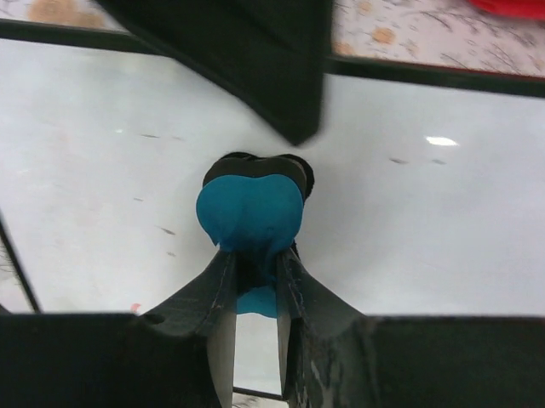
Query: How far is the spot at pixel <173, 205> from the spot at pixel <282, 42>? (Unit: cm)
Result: Around 8.4 centimeters, point to point.
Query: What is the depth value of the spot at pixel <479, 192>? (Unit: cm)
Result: About 15.1 centimeters from the camera.
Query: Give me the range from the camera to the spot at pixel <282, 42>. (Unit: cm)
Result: The spot at pixel <282, 42> sits about 10.4 centimeters away.
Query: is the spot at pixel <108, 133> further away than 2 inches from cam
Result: Yes
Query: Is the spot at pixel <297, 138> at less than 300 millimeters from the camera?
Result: Yes
